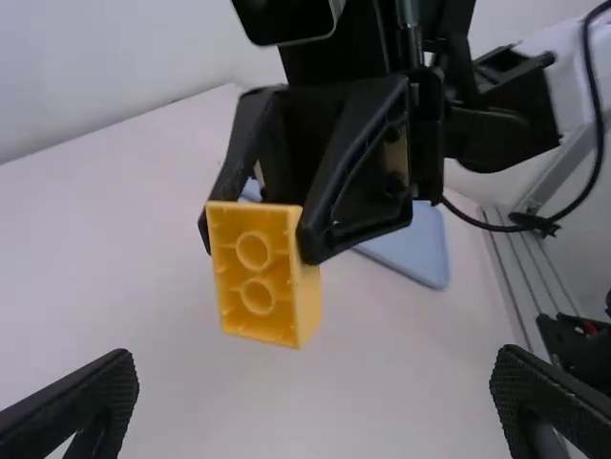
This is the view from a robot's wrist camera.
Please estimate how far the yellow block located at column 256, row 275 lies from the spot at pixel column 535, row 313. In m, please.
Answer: About 0.58 m
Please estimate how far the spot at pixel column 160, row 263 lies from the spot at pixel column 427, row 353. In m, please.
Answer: About 0.32 m
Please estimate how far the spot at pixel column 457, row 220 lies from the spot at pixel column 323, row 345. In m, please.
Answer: About 0.53 m
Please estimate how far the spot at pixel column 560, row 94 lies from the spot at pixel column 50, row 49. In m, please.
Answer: About 0.51 m
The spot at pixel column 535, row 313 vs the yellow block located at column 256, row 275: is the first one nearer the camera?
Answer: No
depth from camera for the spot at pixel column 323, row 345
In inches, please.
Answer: About 15 in
